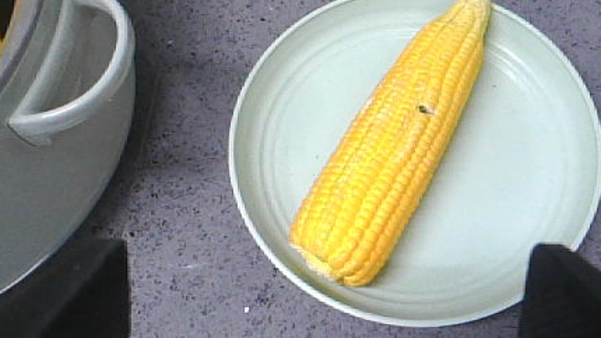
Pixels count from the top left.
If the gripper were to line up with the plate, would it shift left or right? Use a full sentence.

Horizontally, the plate is offset from the gripper to the right.

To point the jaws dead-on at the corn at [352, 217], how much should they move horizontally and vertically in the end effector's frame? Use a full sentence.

To center the corn at [352, 217] on the tool axis, the gripper moves 1.2 cm right and 8.8 cm down.

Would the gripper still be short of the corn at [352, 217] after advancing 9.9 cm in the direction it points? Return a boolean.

true

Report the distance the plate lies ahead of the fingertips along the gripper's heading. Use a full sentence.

Counting only the direction the gripper points, the plate is ahead of the jaw tips by 22.9 cm.

